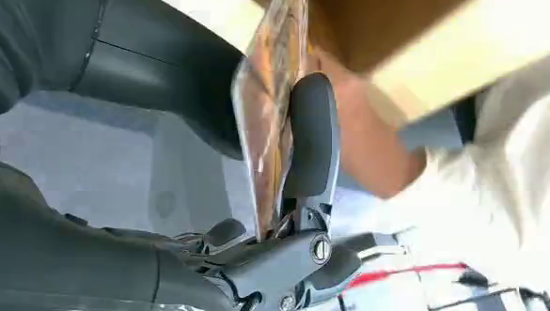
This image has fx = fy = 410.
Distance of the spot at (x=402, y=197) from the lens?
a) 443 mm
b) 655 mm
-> b
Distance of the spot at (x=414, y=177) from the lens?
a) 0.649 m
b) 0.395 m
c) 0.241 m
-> a
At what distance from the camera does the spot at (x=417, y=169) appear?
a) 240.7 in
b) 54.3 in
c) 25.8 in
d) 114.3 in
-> c
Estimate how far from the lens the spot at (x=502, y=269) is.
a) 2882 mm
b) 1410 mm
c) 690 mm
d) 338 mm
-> c
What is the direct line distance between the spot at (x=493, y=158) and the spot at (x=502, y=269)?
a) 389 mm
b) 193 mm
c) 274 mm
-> b
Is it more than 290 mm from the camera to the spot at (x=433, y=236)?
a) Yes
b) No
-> a
